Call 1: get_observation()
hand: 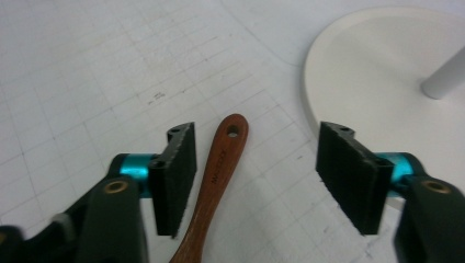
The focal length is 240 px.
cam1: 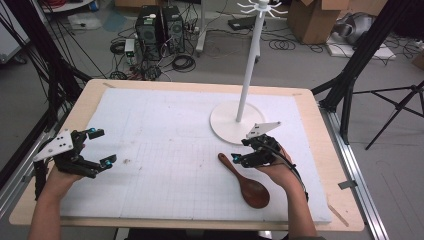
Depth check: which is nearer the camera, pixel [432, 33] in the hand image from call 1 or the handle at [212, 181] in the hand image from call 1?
the handle at [212, 181] in the hand image from call 1
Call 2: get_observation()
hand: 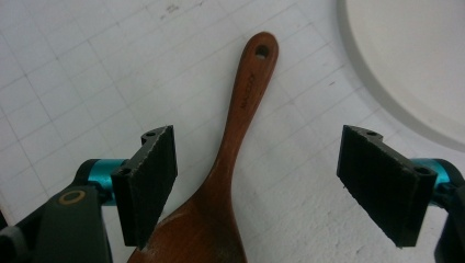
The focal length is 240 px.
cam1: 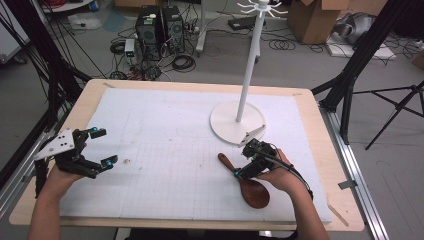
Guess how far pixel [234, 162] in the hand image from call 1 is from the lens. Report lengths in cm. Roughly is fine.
~17 centimetres
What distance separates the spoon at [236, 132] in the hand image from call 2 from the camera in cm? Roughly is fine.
~15 centimetres
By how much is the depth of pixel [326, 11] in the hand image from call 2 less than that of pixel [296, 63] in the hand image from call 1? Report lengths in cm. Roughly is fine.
4 centimetres
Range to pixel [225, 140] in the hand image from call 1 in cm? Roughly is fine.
~17 centimetres
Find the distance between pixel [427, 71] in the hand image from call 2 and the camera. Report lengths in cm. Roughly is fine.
~15 centimetres
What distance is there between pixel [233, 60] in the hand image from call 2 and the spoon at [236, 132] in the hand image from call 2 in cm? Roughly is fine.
~5 centimetres
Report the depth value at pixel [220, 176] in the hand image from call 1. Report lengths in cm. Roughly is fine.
~16 centimetres
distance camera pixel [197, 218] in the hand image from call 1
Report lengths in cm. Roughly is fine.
~15 centimetres
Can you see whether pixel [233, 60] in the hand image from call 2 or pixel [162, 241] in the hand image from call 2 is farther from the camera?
pixel [233, 60] in the hand image from call 2
